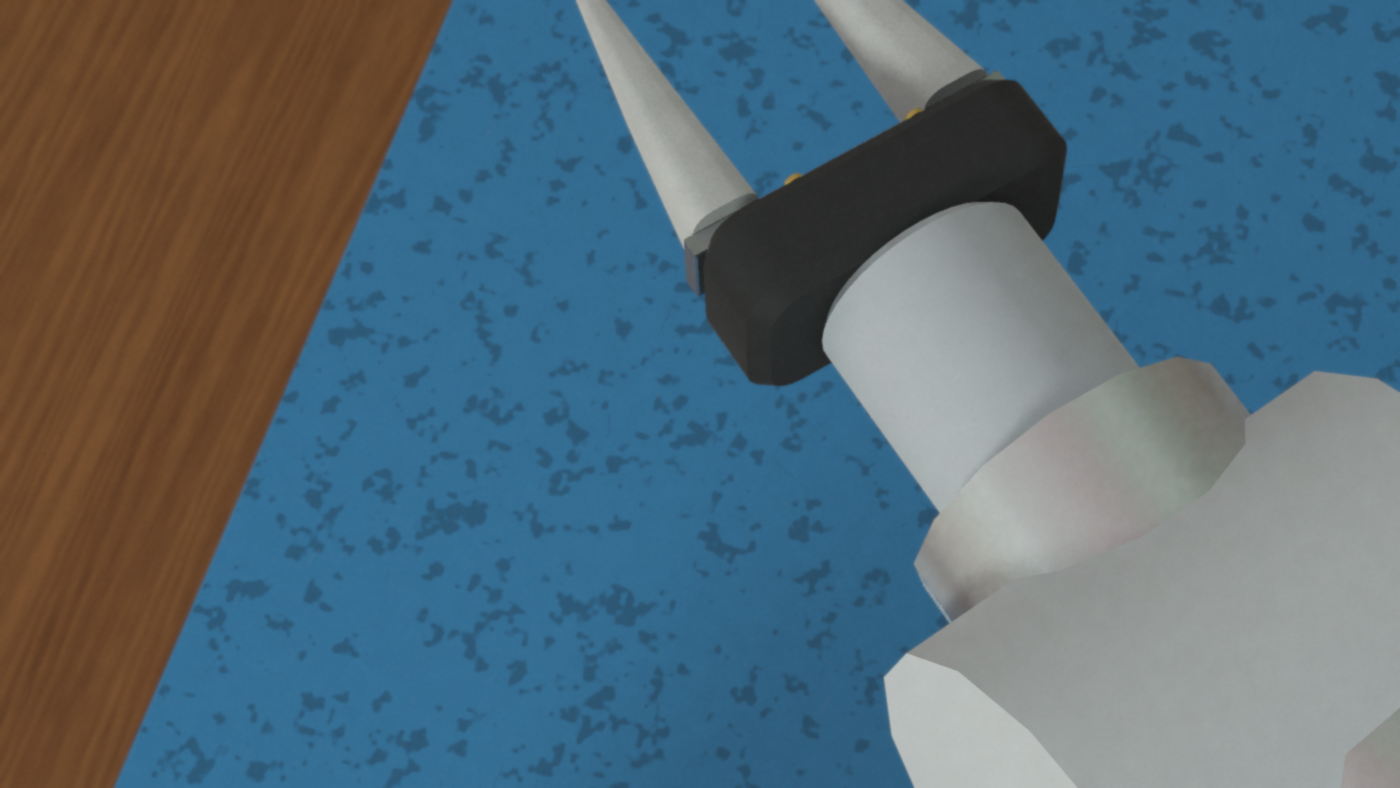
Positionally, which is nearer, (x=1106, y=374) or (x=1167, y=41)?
(x=1106, y=374)

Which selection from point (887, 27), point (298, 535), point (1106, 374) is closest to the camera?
point (1106, 374)

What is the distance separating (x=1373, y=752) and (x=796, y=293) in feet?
0.563

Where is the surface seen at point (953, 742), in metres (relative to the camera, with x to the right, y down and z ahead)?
(0.055, 0.076, 0.673)

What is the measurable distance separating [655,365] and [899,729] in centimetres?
39.8

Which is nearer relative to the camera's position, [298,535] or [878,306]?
[878,306]

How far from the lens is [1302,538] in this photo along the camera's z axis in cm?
64.8

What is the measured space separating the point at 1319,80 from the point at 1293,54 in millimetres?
14

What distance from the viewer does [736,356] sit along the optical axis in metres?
0.743

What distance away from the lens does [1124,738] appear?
626 mm

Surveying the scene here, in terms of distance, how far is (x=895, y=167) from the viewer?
0.724m

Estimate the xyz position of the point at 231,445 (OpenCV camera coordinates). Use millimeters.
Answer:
(-285, 31, 1873)

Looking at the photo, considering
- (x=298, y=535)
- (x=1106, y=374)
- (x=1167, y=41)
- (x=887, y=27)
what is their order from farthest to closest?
(x=1167, y=41) > (x=298, y=535) > (x=887, y=27) > (x=1106, y=374)

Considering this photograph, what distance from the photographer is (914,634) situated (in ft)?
3.398

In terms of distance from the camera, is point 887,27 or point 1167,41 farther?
point 1167,41

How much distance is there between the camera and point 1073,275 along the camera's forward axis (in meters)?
1.103

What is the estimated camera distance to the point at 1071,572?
2.173 ft

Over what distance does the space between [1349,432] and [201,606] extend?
487 millimetres

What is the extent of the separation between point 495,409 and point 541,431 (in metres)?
0.018

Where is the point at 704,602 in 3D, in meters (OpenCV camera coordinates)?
(0.002, 0.070, 1.041)

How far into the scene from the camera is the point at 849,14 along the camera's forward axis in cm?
76.5

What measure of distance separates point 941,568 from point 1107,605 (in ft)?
0.185

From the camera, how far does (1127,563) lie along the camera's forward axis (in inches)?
25.78
